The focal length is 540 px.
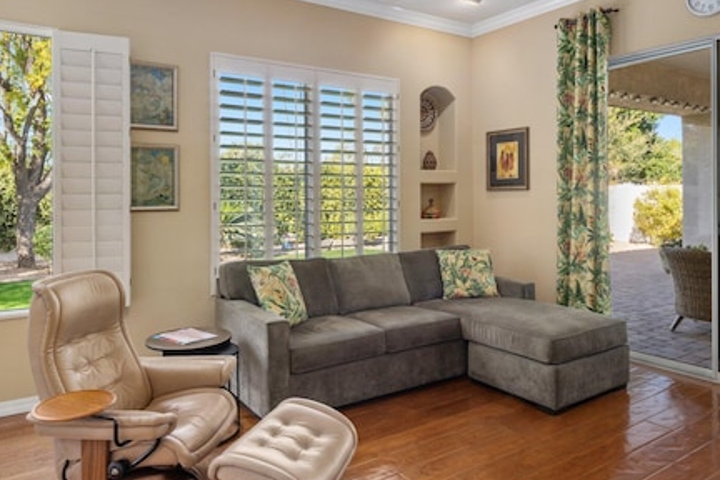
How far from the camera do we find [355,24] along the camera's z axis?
15.8ft

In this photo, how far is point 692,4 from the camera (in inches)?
157

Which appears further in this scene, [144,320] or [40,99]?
[40,99]

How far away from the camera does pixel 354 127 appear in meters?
4.77

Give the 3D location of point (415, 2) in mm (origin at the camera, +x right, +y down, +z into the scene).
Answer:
(482, -2080, 4816)

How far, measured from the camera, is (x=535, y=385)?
137 inches

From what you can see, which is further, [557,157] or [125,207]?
[557,157]

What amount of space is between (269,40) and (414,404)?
2976 mm

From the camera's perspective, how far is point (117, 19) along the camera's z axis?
3671 mm

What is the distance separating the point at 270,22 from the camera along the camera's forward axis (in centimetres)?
433

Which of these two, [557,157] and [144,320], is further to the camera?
[557,157]

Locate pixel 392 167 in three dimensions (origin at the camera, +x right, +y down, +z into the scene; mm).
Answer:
(290, -661, 4995)

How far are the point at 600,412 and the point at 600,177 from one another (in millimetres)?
1967

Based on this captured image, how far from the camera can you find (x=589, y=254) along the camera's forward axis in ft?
14.8

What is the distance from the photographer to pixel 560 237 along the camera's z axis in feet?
15.5

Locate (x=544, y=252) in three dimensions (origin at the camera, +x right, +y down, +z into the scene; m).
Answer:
(1.67, 0.12, 5.03)

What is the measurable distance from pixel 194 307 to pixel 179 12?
7.10 feet

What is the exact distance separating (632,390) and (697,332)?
0.85 meters

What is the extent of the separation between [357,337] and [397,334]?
12.7 inches

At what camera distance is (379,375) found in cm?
365

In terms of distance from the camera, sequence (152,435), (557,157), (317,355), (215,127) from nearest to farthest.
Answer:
(152,435) → (317,355) → (215,127) → (557,157)

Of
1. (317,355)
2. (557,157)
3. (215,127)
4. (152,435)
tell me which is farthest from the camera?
(557,157)

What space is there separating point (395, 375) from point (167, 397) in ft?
5.38
